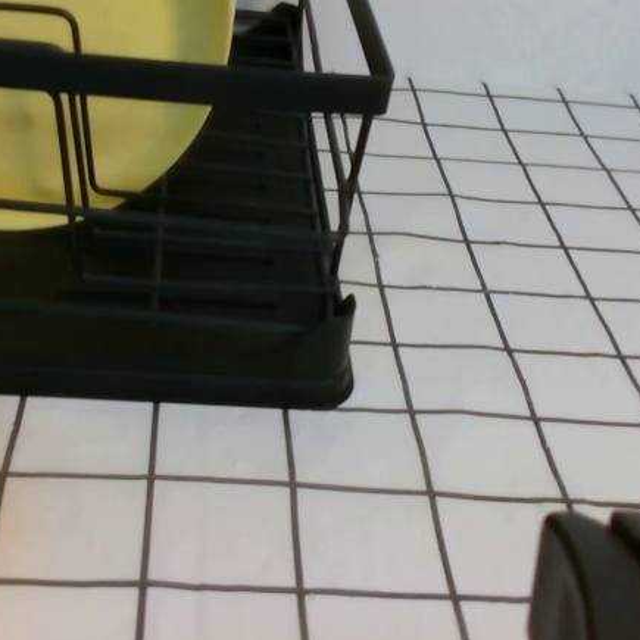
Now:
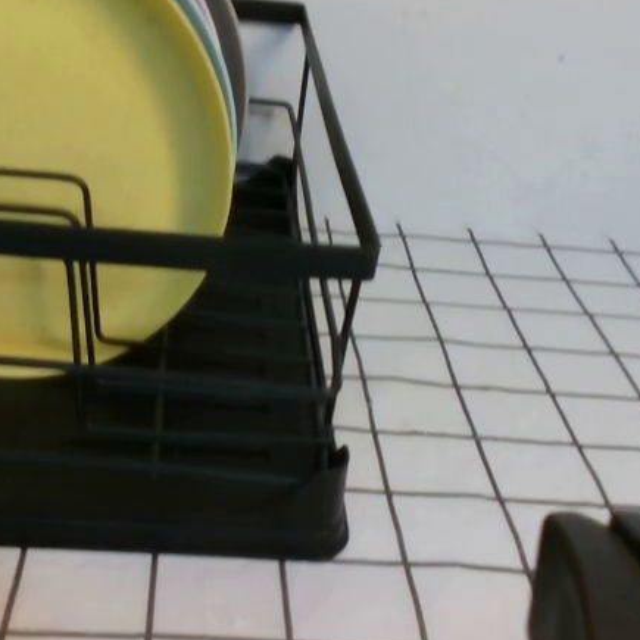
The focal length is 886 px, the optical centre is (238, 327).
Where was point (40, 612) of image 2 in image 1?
[41, 456]
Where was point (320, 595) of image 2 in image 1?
[323, 440]
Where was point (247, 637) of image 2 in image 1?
[250, 480]
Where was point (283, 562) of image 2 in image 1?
[286, 410]
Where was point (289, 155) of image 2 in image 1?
[294, 0]
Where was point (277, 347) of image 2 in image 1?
[281, 201]
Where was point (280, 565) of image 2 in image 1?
[283, 413]
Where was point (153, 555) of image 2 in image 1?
[155, 403]
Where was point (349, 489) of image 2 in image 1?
[354, 341]
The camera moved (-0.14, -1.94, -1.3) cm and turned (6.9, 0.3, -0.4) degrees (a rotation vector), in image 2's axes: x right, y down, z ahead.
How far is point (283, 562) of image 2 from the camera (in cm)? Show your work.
Same point in image 1: (286, 410)
Lens distortion: small
Without the rotation = (286, 410) rotated by (-6.9, -0.3, 0.4) degrees = (281, 520)
Parallax in y = 520 - 562 = -42 px
Pixels from centre = 520 - 327 = 193 px
Depth = (focal length × move down - pixels from centre × move ahead) / parallax = (886 × (-1.94) - 193 × (-1.3)) / (-42) = (-1718.84 - (-250.9)) / (-42) = -1467.94 / (-42) = 35.0 cm
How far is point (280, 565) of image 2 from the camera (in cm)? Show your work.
Same point in image 1: (283, 413)
Lens distortion: small
Without the rotation = (283, 413) rotated by (-6.9, -0.3, 0.4) degrees = (278, 523)
Parallax in y = 523 - 565 = -42 px
Pixels from centre = 523 - 327 = 196 px
Depth = (focal length × move down - pixels from centre × move ahead) / parallax = (886 × (-1.94) - 196 × (-1.3)) / (-42) = (-1718.84 - (-254.8)) / (-42) = -1464.04 / (-42) = 34.9 cm
